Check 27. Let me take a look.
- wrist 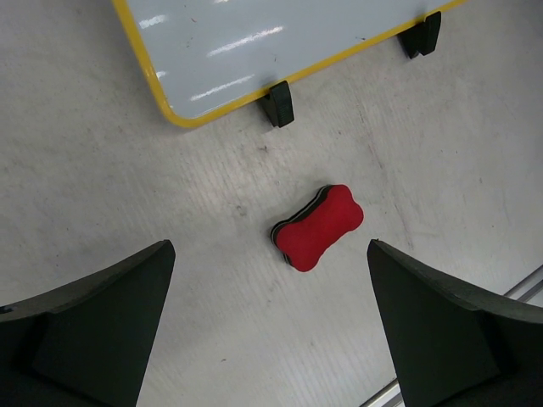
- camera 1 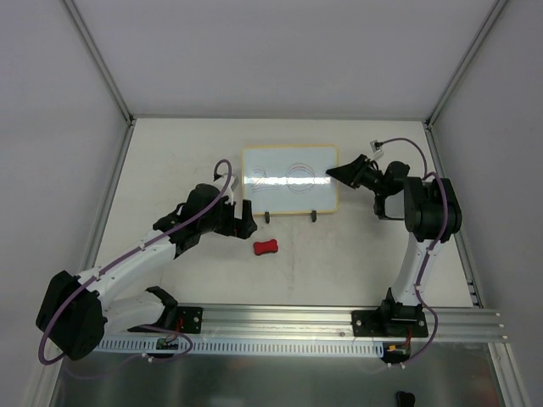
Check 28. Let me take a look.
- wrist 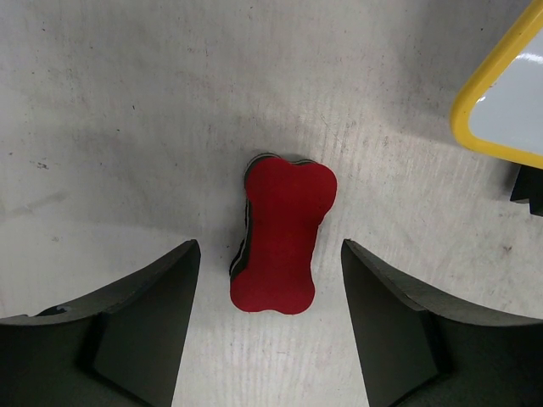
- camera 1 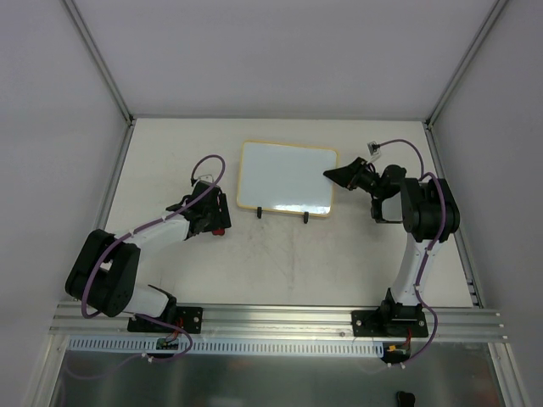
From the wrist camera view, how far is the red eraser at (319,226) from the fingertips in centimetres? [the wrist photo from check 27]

about 10.4 cm

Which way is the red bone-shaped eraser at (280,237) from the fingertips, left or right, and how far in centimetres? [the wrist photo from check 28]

0.5 cm right

